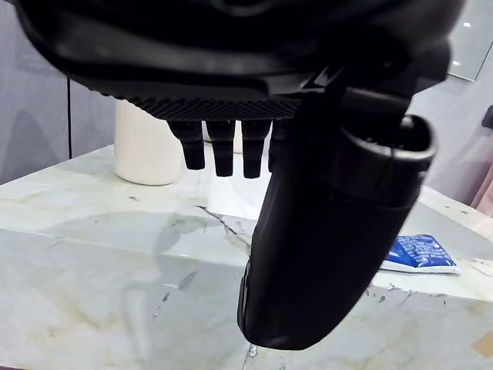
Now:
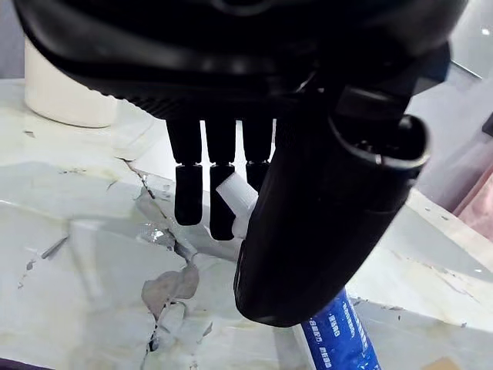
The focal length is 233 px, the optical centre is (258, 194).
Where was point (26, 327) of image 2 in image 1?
[154, 350]
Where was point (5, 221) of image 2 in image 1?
[153, 266]
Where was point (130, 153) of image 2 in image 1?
[201, 201]
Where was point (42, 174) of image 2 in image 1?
[161, 229]
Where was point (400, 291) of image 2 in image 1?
[441, 282]
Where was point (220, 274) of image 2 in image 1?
hidden
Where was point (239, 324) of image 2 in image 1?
hidden
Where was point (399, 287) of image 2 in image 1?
[439, 278]
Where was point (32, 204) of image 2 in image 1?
[171, 251]
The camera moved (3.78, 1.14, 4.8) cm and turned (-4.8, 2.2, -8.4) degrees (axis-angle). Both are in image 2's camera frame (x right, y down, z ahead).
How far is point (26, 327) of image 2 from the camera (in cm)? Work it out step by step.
In image 1: (154, 350)
Lens distortion: small
Corrected for the turn = (154, 350) rotated by (4.8, -2.2, 8.4) degrees = (129, 309)
Shift in x = 129 − 26 = 103 px
Pixels from centre = 129 − 258 = -129 px
Depth = (focal length × move right − pixels from centre × move ahead) ÷ shift = (233 × 3.78 − (-129) × 4.8) ÷ 103 = (880.74 − (-619.2)) ÷ 103 = 1499.94 ÷ 103 = 14.6 cm
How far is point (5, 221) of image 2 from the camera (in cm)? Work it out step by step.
In image 1: (153, 266)
Lens distortion: small
Corrected for the turn = (153, 266) rotated by (4.8, -2.2, 8.4) degrees = (136, 230)
Shift in x = 136 − 5 = 131 px
Pixels from centre = 136 − 258 = -122 px
Depth = (focal length × move right − pixels from centre × move ahead) ÷ shift = (233 × 3.78 − (-122) × 4.8) ÷ 131 = (880.74 − (-585.6)) ÷ 131 = 1466.34 ÷ 131 = 11.2 cm
